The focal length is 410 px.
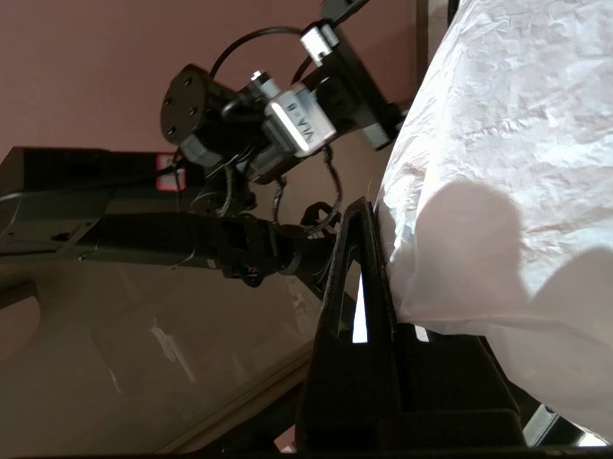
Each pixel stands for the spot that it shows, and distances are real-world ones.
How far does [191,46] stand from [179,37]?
0.020 metres

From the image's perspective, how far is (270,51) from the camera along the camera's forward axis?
72.2cm

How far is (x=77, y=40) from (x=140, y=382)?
64.0cm

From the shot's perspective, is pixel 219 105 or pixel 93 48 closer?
pixel 219 105

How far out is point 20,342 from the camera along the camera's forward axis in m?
0.756

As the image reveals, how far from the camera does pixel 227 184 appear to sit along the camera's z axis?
1.296 feet

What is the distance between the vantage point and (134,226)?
0.440 meters

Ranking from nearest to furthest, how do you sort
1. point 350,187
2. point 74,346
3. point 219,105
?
point 219,105
point 74,346
point 350,187

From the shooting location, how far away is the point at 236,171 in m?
0.387

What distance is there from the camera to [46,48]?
1.903ft

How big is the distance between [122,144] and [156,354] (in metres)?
0.447

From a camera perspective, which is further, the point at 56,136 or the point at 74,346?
the point at 74,346

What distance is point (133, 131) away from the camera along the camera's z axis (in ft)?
2.192

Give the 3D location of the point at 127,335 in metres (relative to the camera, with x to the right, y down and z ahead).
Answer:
(-0.350, 0.209, 0.843)

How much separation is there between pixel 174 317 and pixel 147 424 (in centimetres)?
24.2

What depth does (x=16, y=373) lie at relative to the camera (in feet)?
2.513

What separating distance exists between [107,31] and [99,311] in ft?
1.608

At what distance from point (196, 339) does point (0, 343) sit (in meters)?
0.332

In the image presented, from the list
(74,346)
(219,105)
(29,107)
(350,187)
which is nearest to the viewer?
(219,105)

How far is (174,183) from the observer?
0.382 m

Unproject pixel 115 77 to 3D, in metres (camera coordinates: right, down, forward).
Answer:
(-0.279, -0.224, 0.632)

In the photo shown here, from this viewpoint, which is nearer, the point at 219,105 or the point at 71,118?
the point at 219,105

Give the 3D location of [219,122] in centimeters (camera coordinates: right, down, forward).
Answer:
(-7.2, -9.0, 35.3)
